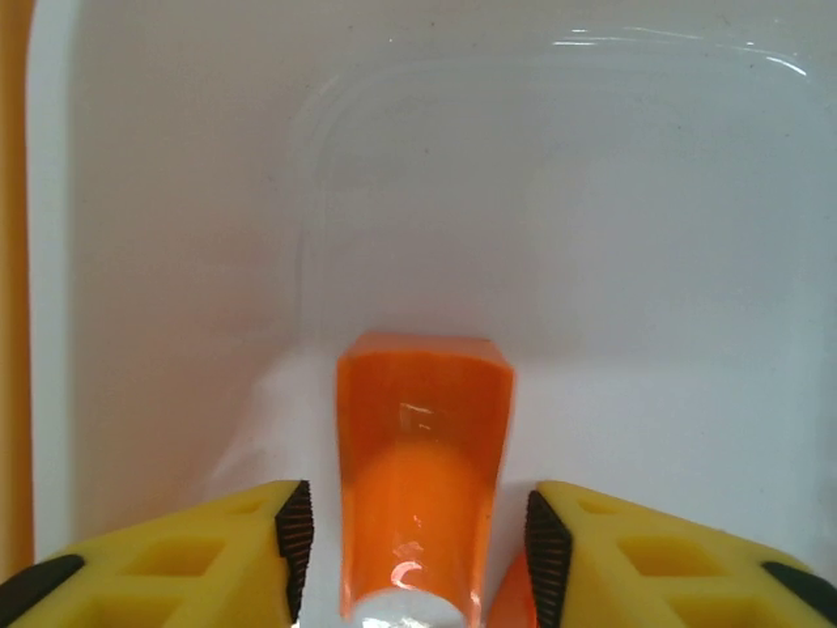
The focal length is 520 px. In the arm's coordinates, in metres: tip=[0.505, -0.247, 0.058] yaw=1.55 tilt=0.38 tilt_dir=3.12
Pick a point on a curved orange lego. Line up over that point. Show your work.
Curved orange lego: pixel (423, 402)
Going straight down, the gripper lands at: (419, 485)
Error right in the image ≈ 0.001 m
Error up in the image ≈ 0.018 m
Image right, in the arm's axes = (cos(yaw), sin(yaw)) = (cos(1.55), sin(1.55)) = (0.021, 1.000)
Image up, in the arm's axes = (-sin(yaw), cos(yaw)) = (-1.000, 0.021)
Move = error right × image right + error up × image up = 0.001 × (0.021, 1.000) + 0.018 × (-1.000, 0.021) = (-0.018, 0.001) m
Target = tip + move = (0.505, -0.247) + (-0.018, 0.001) = (0.487, -0.246) m
Distance to move = √((-0.018)² + 0.001²) = 0.018 m
Lined up before the move (within 0.02 m)? 0.018 < 0.02, so yes
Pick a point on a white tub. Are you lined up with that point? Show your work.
White tub: pixel (585, 183)
Going straight down, the gripper lands at: (419, 485)
Error right in the image ≈ 0.040 m
Error up in the image ≈ 0.063 m
Image right, in the arm's axes = (cos(yaw), sin(yaw)) = (cos(1.55), sin(1.55)) = (0.021, 1.000)
Image up, in the arm's axes = (-sin(yaw), cos(yaw)) = (-1.000, 0.021)
Move = error right × image right + error up × image up = 0.040 × (0.021, 1.000) + 0.063 × (-1.000, 0.021) = (-0.062, 0.041) m
Target = tip + move = (0.505, -0.247) + (-0.062, 0.041) = (0.443, -0.206) m
Distance to move = √((-0.062)² + 0.041²) = 0.074 m
Lined up (within 0.02 m)? 0.074 ≥ 0.02, so no
